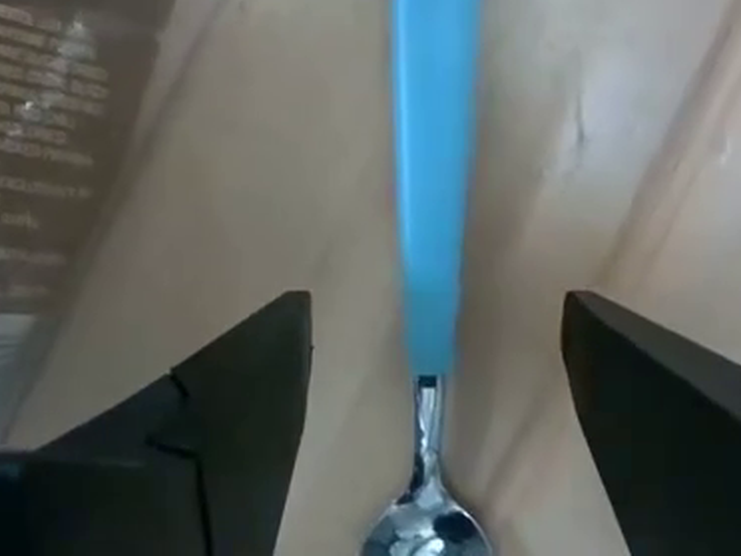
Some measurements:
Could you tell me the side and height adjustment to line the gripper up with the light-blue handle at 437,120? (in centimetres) Left: 0.2 cm, up: 3.4 cm.
